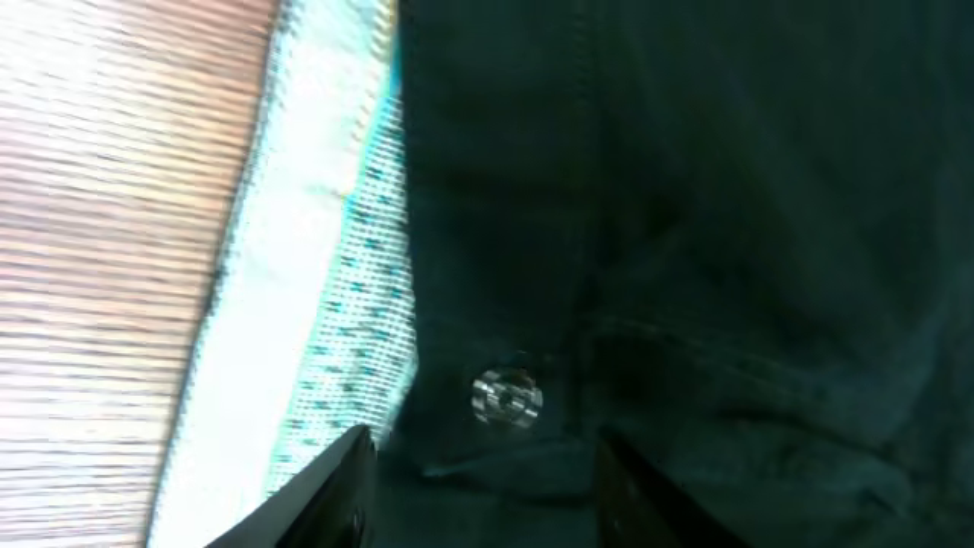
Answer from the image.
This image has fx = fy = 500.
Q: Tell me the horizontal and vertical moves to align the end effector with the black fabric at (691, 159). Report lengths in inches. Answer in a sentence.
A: Move 2.1 inches to the right and 1.7 inches up to align with the black fabric.
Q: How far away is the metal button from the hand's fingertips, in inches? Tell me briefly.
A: 1.2 inches in a straight line.
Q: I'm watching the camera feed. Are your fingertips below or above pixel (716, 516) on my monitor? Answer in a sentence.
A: In the image, the fingertips are above pixel (716, 516).
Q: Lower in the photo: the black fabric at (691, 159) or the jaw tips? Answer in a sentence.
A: In the photo, the jaw tips appear lower than the black fabric at (691, 159).
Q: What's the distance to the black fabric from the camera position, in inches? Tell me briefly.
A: About 4.9 inches from the camera.
